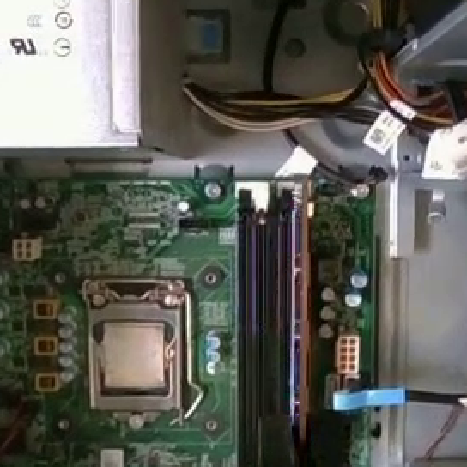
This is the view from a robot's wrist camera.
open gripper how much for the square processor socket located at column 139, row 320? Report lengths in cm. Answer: Approximately 4.9 centimeters.
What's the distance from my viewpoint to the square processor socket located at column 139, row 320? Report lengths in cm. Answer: Maybe 33.7 centimeters.
